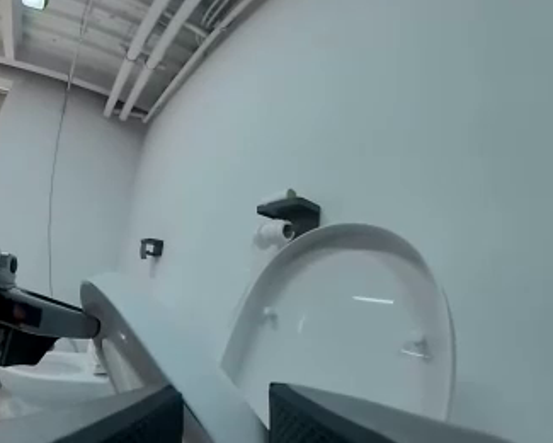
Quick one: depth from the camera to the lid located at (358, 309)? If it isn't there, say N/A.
0.38 metres.

